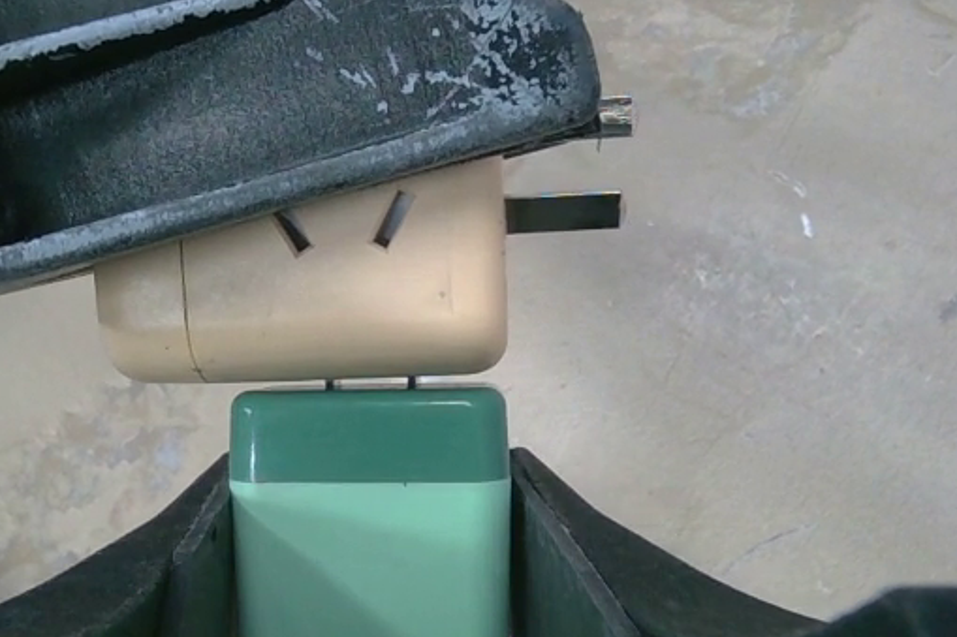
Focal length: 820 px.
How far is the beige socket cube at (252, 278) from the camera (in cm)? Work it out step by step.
Actual size ~ 5.4 cm
Endpoints: (96, 288), (504, 264)
Apparent size = sqrt((504 - 96)**2 + (288 - 264)**2) = 409 px
Distance = focal length * actual size / apparent size = 820 * 5.4 / 409 = 10.8 cm
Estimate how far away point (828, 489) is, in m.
0.25
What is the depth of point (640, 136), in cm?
33.2
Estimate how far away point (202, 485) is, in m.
0.13
